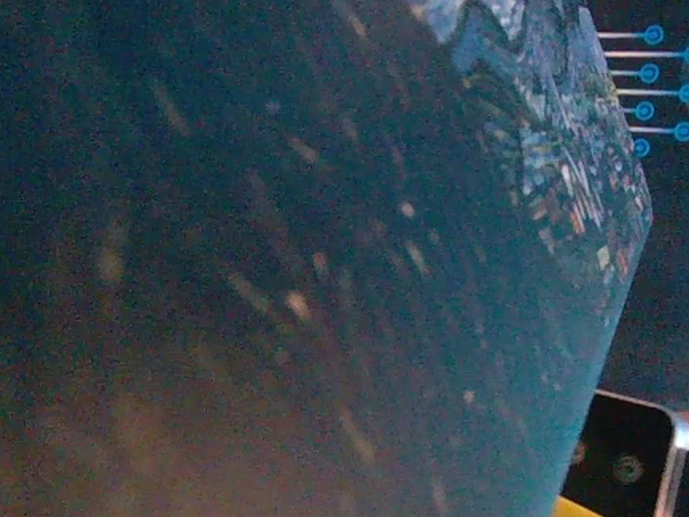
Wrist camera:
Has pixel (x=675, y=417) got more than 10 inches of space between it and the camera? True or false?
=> False.
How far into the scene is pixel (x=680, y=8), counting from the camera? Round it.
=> Pixel (x=680, y=8) sits about 57 centimeters away.
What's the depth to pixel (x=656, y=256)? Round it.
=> The camera is 61 centimeters from pixel (x=656, y=256).
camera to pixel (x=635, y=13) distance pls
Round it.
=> I'd estimate 59 centimeters.
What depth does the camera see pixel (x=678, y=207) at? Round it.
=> Estimated at 59 centimeters.
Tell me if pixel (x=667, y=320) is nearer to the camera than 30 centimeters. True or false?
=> False.
